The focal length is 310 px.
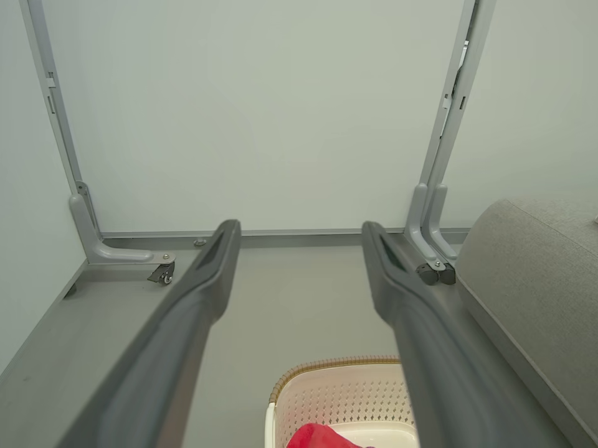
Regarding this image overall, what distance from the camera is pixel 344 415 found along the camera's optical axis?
530mm

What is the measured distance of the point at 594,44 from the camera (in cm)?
79.0

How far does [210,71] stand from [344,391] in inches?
28.21

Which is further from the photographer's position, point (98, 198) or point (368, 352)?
point (98, 198)

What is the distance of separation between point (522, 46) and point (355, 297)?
2.590ft

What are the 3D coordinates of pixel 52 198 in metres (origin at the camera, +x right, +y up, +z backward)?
(-0.505, 0.053, -0.599)

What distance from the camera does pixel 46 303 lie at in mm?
587

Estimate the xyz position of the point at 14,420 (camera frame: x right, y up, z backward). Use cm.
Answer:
(-49.4, -34.4, -49.6)

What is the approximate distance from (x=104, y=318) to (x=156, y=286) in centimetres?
14.0

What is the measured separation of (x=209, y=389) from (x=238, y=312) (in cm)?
19.4

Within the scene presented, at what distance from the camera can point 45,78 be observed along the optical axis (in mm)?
565

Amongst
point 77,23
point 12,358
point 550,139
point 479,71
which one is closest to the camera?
point 12,358

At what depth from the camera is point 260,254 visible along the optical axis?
954 millimetres

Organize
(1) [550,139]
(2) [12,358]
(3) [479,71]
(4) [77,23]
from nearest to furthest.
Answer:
(2) [12,358]
(4) [77,23]
(3) [479,71]
(1) [550,139]

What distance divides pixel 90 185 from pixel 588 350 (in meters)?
1.074

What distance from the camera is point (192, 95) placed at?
71.3 centimetres

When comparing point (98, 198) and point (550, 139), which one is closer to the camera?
point (98, 198)

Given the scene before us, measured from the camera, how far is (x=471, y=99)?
32.44 inches

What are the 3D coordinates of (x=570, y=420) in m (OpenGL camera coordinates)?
(0.432, -0.313, -0.476)

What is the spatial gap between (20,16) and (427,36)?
846 millimetres

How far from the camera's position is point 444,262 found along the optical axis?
2.905 feet

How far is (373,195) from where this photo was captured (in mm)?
929
